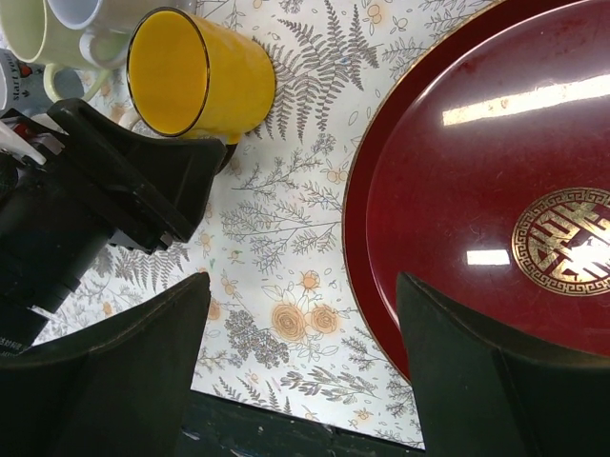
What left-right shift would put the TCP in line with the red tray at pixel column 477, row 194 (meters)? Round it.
right 0.12 m

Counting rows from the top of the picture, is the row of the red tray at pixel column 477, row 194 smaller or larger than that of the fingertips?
smaller

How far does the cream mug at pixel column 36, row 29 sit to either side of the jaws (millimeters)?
left 274 mm

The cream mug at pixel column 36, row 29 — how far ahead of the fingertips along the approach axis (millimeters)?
319 mm

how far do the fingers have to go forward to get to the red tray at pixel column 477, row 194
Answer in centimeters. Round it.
10 cm

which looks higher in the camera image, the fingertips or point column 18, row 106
point column 18, row 106

